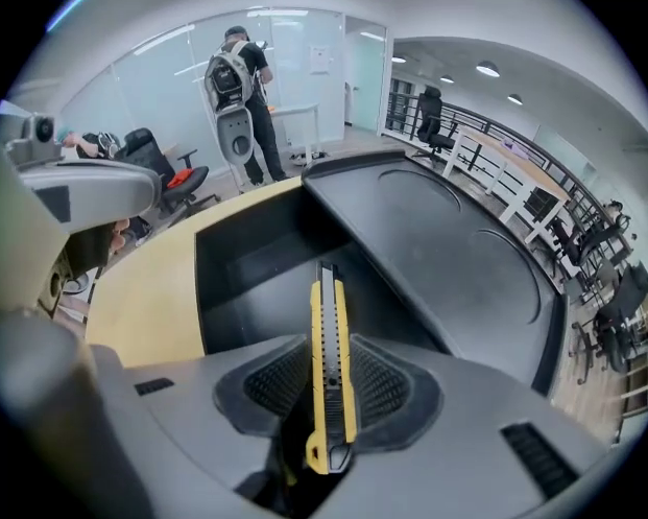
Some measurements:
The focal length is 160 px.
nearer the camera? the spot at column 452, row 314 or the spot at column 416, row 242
spot at column 452, row 314
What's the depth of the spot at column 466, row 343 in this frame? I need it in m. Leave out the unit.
0.059
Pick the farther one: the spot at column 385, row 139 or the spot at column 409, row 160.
spot at column 385, row 139
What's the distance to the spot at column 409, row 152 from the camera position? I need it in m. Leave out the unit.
2.240
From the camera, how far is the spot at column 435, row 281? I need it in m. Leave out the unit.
0.077
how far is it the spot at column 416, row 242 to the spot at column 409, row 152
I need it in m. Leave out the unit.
3.174
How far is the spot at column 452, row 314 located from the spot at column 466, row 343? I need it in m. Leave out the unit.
0.018
